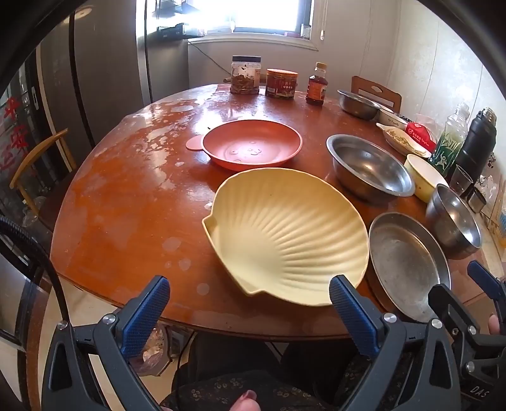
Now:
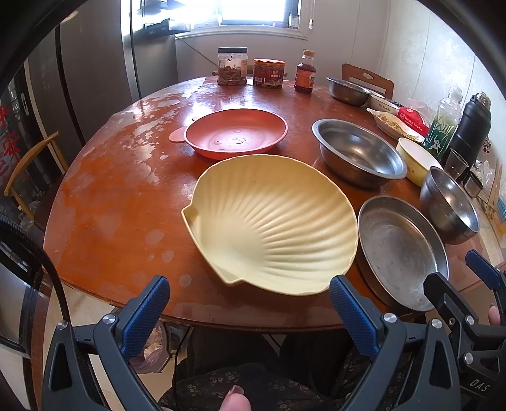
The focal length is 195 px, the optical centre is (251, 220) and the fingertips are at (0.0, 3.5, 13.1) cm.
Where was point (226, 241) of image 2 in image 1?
[245, 252]
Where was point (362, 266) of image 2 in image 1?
[371, 279]
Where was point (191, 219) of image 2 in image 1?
[211, 229]
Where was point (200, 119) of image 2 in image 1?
[216, 128]
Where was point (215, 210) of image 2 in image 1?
[233, 221]
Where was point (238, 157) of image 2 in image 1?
[257, 169]
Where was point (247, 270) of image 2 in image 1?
[266, 282]
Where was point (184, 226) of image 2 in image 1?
[204, 235]
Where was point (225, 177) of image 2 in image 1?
[243, 189]
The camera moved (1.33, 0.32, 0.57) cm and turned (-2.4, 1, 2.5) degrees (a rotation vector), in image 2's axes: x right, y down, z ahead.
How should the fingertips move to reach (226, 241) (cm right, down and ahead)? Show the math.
In image 1: (245, 252)
Lens distortion: small
Corrected for the turn = (245, 252) rotated by (2.4, -1, -2.5) degrees = (243, 244)
Parallax in x = 243 - 226 = 17 px
Pixels from centre = 243 - 251 = -8 px
Depth = (focal length · move right - pixels from centre · move ahead) / parallax = (195 · 1.33 - (-8) · 0.57) / 17 = (259.35 - (-4.56)) / 17 = 263.91 / 17 = 15.5 cm
Right of the camera = (x - centre x) · depth / focal length = (226 - 251) · 15.5 / 195 = -2.0 cm
Down from the camera = (y - centre y) · depth / focal length = (241 - 220) · 15.5 / 195 = 1.7 cm
Offset = (right, down, depth) - fingertips = (-2.0, 1.7, 15.5) - (0.0, 3.5, 13.1) = (-2.0, -1.8, 2.4) cm
Is that point where the fingertips would close? no
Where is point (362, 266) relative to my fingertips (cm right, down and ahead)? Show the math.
In image 1: (371, 279)
Lens distortion: too large to triangulate
Depth ≈ 14.4 cm
Right of the camera ≈ 9.5 cm
Down from the camera ≈ 3.9 cm
Offset = (right, down, depth) - fingertips = (9.5, 3.9, 14.4) - (0.0, 3.5, 13.1) = (9.5, 0.4, 1.3) cm
Is that point where the fingertips would close? no
